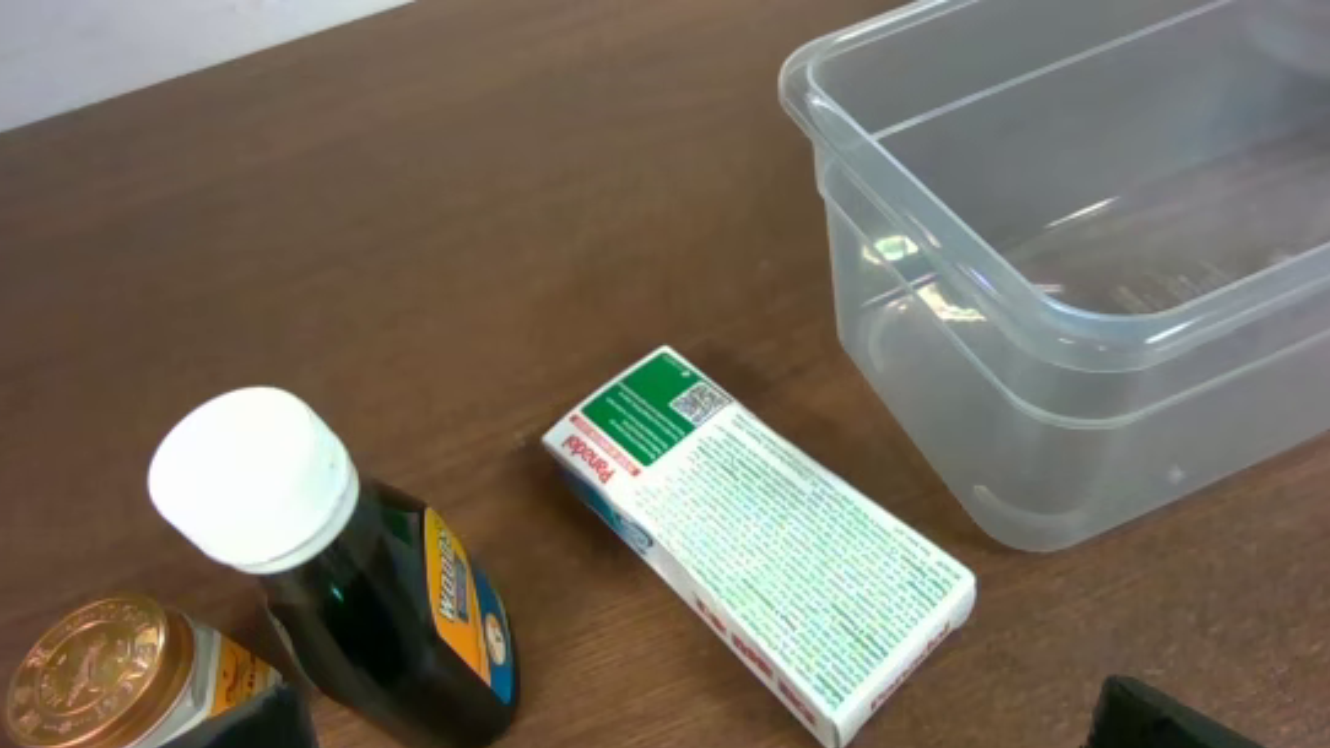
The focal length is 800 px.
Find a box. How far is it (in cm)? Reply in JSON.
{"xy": [823, 589], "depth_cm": 19.8}
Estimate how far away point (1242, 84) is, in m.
0.290
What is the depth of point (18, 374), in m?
0.344
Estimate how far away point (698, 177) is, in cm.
35.5
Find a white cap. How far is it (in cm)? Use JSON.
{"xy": [251, 464], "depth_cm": 13.8}
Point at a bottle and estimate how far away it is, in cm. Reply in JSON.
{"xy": [388, 611], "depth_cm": 16.4}
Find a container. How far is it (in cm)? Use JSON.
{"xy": [1161, 236], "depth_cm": 29.1}
